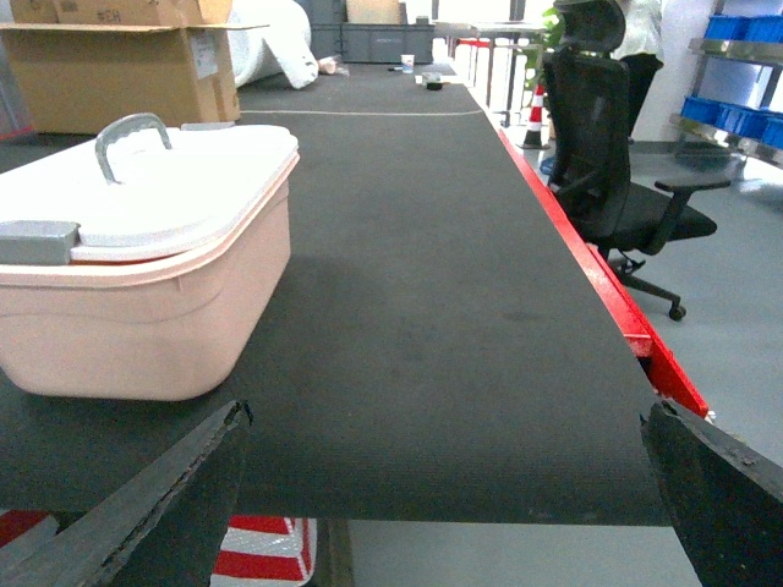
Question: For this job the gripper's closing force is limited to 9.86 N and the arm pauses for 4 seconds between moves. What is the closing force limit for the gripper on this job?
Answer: The gripper's closing force is limited to 9.86 N.

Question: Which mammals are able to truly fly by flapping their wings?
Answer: Bats are the only mammals capable of true flight.

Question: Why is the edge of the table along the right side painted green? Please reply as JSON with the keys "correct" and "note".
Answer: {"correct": false, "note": "The edge along the right side of the table is red, not green."}

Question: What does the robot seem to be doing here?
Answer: It seems to be working at a dark-topped table with a lidded container on it, though the exact task isn't clear from this view.

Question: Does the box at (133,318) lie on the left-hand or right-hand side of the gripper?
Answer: left

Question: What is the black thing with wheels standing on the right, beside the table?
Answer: It is a black office chair with armrests.

